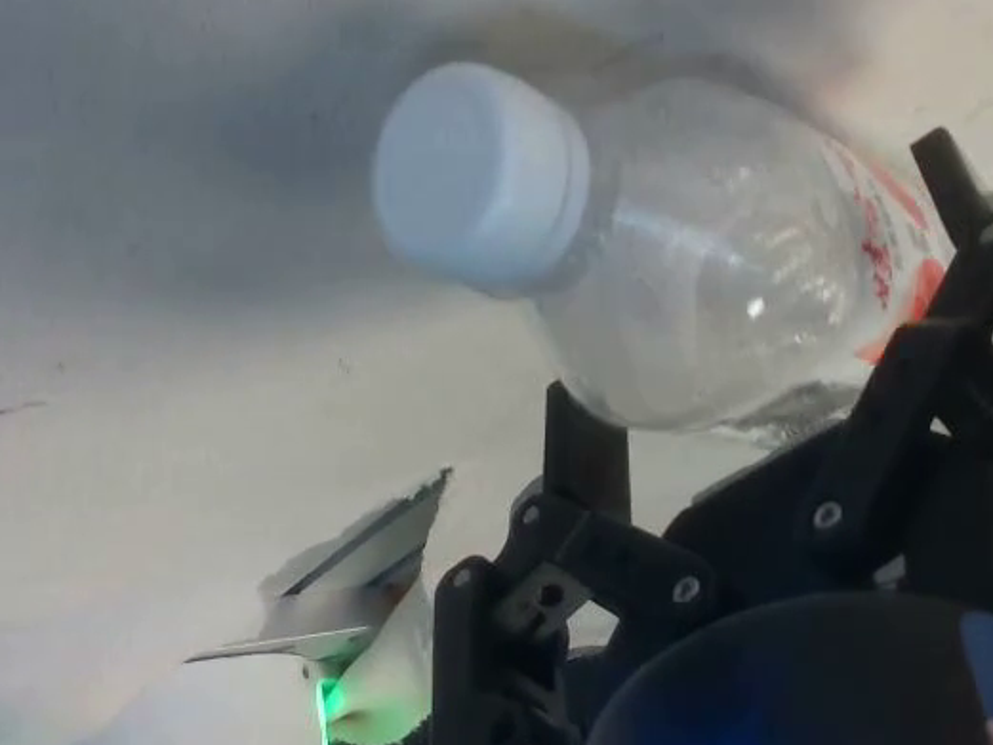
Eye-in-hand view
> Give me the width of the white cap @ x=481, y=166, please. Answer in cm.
The white cap @ x=481, y=166 measures 3.3 cm across.
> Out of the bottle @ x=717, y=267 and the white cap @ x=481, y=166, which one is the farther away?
Checking the bottle @ x=717, y=267 against the white cap @ x=481, y=166, the farther from the camera turns out to be the bottle.
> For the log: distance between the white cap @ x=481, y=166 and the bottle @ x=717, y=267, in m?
Between the white cap @ x=481, y=166 and the bottle @ x=717, y=267, the distance is 0.048 m.
